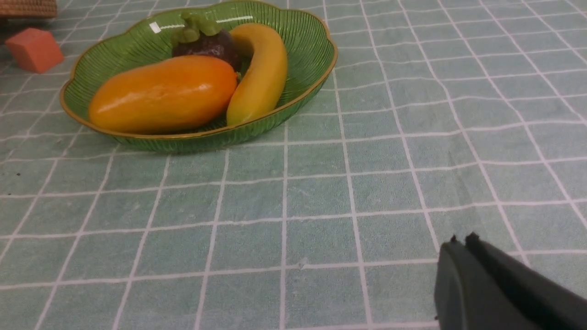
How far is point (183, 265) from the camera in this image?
0.874ft

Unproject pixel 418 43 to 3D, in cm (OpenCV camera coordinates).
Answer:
(12.5, -13.8, 44.7)

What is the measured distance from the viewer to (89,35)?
54.0 cm

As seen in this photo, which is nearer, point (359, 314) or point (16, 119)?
point (359, 314)

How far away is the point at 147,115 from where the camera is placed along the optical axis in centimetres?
33.2

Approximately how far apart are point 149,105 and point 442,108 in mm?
243

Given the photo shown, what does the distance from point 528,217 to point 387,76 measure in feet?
0.632

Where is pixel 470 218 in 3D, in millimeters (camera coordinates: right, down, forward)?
(109, 30, 271)

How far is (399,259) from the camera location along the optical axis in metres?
0.254

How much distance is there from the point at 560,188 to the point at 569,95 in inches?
4.69

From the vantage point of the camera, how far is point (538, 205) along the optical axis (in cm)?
27.4

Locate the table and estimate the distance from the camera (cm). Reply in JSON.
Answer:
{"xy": [367, 183], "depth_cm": 30.3}

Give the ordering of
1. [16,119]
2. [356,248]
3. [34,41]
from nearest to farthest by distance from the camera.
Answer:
1. [356,248]
2. [16,119]
3. [34,41]

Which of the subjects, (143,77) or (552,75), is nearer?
(143,77)

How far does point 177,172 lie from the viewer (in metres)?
0.332

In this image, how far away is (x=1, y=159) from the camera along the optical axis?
0.363m

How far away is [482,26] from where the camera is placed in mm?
460

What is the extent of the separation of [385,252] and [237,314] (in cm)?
9.7
